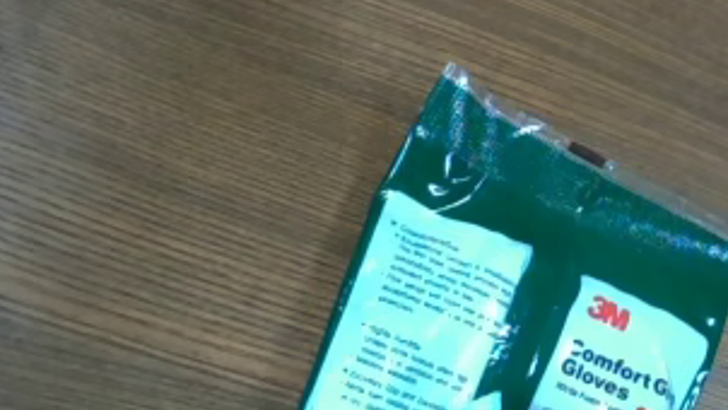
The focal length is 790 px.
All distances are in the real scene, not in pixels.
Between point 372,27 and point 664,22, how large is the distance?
122mm

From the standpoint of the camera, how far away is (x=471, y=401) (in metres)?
0.243

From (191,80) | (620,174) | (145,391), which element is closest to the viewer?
(145,391)

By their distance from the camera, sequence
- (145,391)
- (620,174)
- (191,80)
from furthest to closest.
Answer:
(620,174), (191,80), (145,391)

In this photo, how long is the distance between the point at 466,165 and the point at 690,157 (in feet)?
0.337

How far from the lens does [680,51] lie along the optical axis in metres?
0.308

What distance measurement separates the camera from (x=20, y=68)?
0.243 meters

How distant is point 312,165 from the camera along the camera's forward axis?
0.260m

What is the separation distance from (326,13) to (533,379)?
14.1cm

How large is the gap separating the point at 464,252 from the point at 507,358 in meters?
0.037

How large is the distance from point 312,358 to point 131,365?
5.4cm

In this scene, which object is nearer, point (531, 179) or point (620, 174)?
point (531, 179)

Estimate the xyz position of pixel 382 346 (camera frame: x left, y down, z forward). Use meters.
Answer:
(-0.006, 0.044, 0.240)

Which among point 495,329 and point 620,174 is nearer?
point 495,329

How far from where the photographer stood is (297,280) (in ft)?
0.828

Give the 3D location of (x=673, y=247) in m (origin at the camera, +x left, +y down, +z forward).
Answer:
(-0.113, 0.015, 0.276)

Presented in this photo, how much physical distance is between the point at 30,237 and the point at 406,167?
0.115 meters

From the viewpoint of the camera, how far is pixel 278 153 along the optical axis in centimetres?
25.8

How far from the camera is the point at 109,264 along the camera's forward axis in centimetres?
23.9

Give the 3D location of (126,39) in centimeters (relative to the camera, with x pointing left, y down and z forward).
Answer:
(7.3, -5.1, 25.3)

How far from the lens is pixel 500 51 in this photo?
0.941ft

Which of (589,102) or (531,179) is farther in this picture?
(589,102)

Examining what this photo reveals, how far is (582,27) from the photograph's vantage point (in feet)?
0.977
